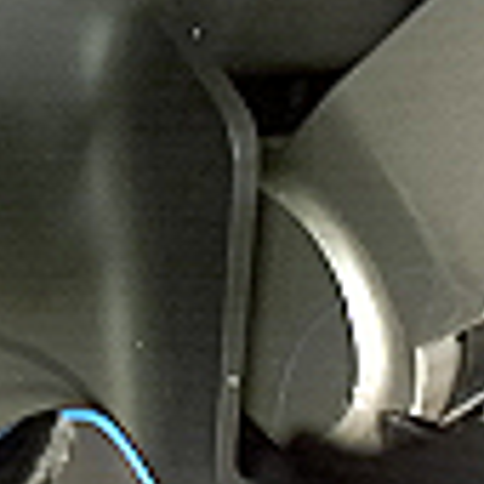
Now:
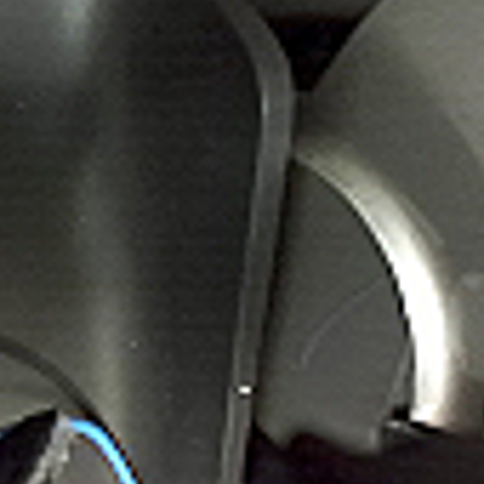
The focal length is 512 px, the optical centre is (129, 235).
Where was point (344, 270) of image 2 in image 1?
[306, 285]
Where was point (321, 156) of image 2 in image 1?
[288, 193]
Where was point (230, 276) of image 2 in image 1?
[216, 289]
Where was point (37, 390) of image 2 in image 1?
[56, 389]
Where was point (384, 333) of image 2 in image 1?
[336, 337]
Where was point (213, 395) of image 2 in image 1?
[208, 389]
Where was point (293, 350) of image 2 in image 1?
[272, 351]
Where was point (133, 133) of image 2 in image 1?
[135, 172]
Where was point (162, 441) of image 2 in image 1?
[166, 429]
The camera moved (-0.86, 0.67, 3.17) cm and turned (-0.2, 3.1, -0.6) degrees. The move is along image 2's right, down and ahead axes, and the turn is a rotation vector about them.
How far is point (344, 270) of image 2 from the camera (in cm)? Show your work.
Match in image 1: (306, 285)
Lens distortion: small
Corrected for the turn = (306, 285) rotated by (0.2, -3.1, 0.6) degrees = (275, 284)
Disparity in x = 275 − 344 = -69 px
Pixels from centre = 275 − 129 = 146 px
Depth = (focal length × move right − pixels from centre × move ahead) ÷ disparity = (512 × (-0.86) − 146 × 3.17) ÷ (-69) = (-440.32 − 462.82) ÷ (-69) = -903.14 ÷ (-69) = 13.1 cm
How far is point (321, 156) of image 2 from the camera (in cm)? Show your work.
Match in image 1: (288, 193)
Lens distortion: small
Corrected for the turn = (288, 193) rotated by (0.2, -3.1, 0.6) degrees = (259, 193)
Disparity in x = 259 − 321 = -62 px
Pixels from centre = 259 − 129 = 130 px
Depth = (focal length × move right − pixels from centre × move ahead) ÷ disparity = (512 × (-0.86) − 130 × 3.17) ÷ (-62) = (-440.32 − 412.1) ÷ (-62) = -852.42 ÷ (-62) = 13.7 cm
